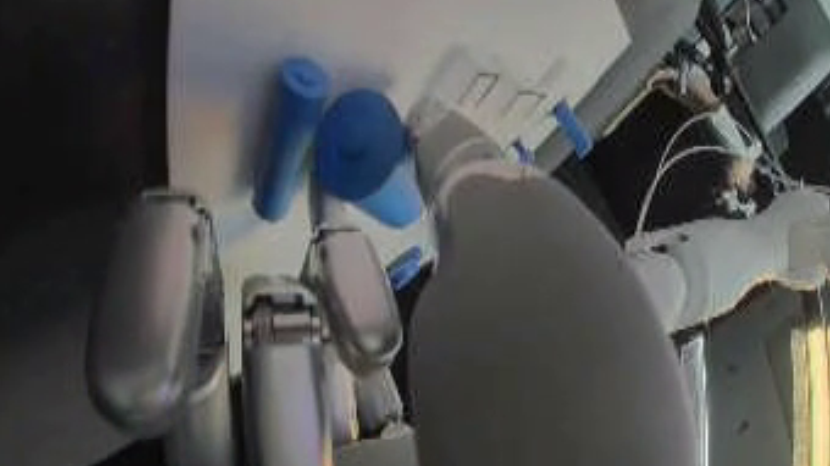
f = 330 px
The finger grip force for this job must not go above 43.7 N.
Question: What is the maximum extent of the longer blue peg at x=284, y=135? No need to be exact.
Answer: 5cm

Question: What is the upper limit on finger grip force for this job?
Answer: The finger grip force limit is 43.7 N.

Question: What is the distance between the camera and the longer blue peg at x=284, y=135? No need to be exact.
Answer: 9cm

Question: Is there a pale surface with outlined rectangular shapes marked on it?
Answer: Yes, there is

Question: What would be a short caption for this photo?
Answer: Robot hand near blue objects on a white surface

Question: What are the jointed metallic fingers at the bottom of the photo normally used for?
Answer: Grasping and holding objects

